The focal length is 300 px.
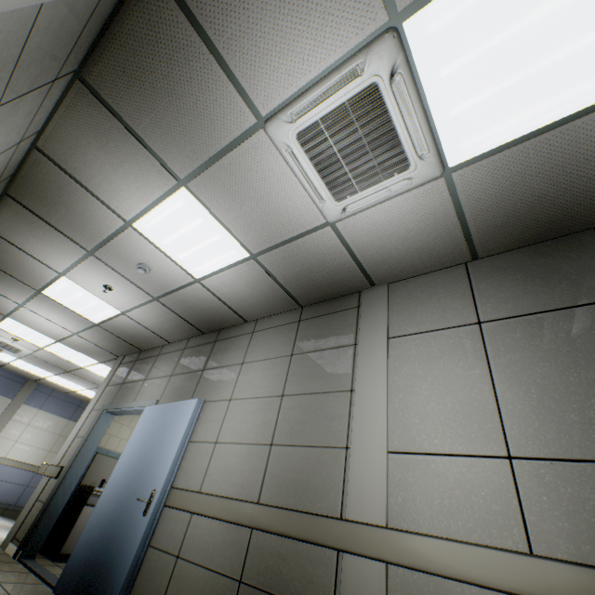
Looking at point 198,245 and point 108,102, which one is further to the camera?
point 198,245

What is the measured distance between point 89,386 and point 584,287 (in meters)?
11.2

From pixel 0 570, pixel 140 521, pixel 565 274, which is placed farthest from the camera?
pixel 0 570

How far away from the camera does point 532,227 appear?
7.98 ft

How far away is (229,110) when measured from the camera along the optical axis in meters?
2.18

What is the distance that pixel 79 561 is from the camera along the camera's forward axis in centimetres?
323

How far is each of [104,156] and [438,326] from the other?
132 inches

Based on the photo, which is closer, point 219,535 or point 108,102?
point 108,102

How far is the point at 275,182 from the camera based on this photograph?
8.40 feet

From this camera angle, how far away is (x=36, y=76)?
1.80m

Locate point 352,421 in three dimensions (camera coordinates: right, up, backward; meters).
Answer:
(0.47, -1.05, -2.51)

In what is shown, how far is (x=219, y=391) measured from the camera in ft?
12.5

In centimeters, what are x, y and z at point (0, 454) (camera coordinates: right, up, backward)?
(-888, -469, -890)

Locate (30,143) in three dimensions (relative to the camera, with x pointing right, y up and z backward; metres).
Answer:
(-2.43, 1.40, -2.70)

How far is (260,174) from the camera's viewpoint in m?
2.53

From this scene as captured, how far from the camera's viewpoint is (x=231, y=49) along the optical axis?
1896mm

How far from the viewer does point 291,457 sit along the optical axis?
105 inches

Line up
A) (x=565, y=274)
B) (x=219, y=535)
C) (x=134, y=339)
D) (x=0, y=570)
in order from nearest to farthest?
(x=565, y=274)
(x=219, y=535)
(x=0, y=570)
(x=134, y=339)

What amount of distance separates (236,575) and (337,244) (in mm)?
2900

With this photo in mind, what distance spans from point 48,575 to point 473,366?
5.55 metres

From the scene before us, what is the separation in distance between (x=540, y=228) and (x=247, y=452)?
3.30 metres

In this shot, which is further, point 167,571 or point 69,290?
point 69,290

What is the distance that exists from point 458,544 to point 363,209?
92.9 inches
